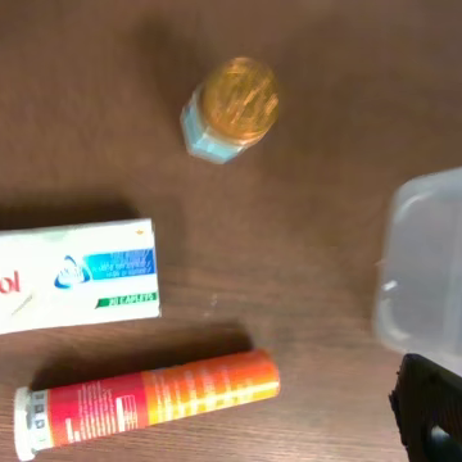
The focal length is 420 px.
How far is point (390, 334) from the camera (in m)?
0.273
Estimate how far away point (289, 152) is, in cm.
26.5
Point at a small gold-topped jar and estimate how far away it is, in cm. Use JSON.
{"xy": [231, 109], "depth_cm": 20.3}
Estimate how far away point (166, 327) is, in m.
0.245
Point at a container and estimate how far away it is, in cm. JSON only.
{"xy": [77, 412], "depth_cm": 20.6}
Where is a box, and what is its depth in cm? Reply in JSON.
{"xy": [9, 281], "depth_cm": 20.1}
